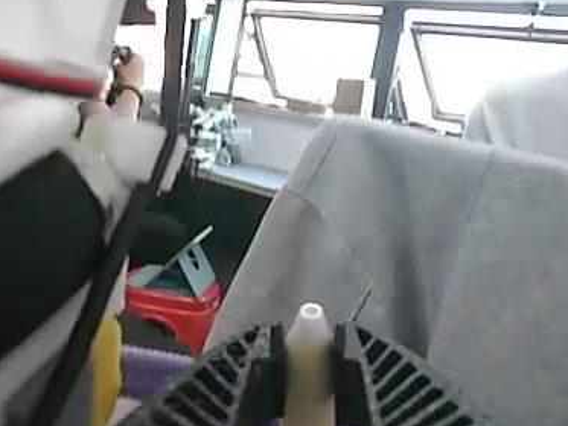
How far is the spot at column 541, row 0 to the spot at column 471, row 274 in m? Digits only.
1.793
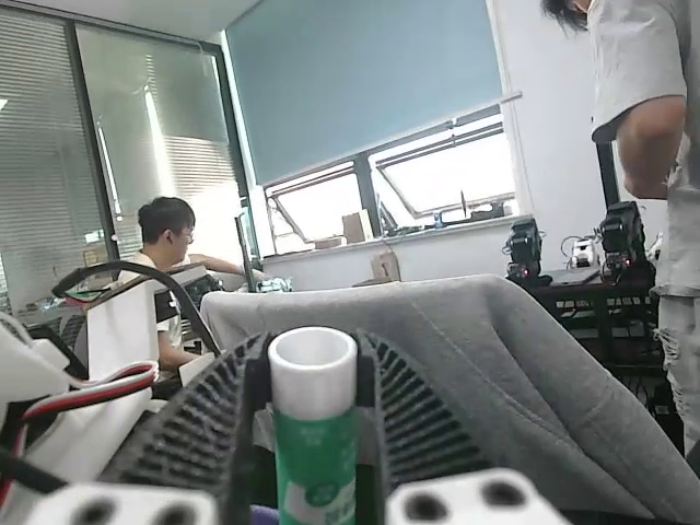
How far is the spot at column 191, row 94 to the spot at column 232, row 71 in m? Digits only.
0.326
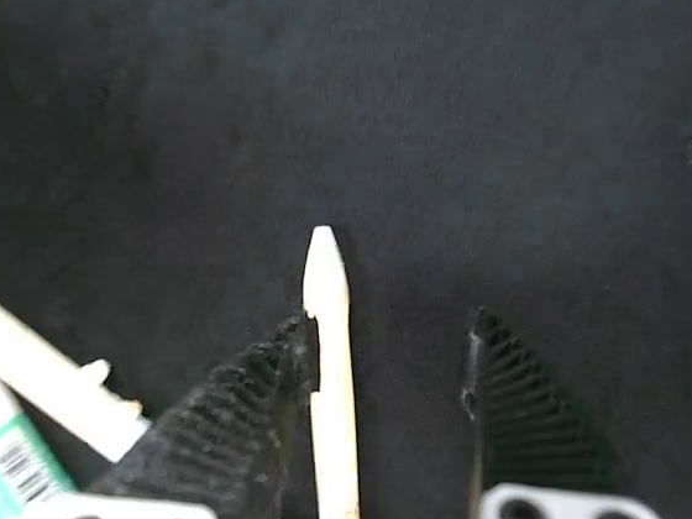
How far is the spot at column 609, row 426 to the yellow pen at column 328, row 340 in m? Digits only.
0.085
